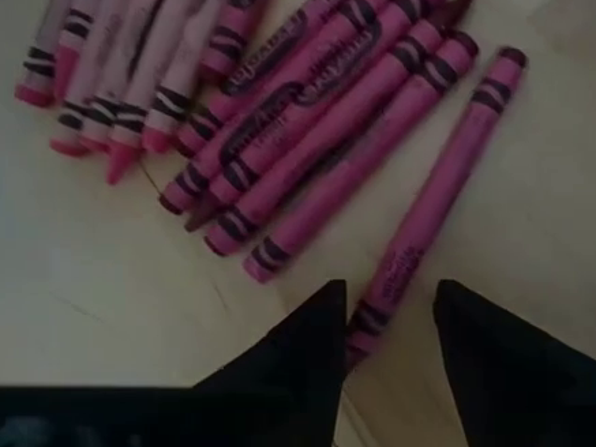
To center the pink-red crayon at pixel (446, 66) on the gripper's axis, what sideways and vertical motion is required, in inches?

0.4 inches to the right and 2.2 inches up.

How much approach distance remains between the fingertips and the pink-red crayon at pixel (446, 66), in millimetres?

~11 millimetres.

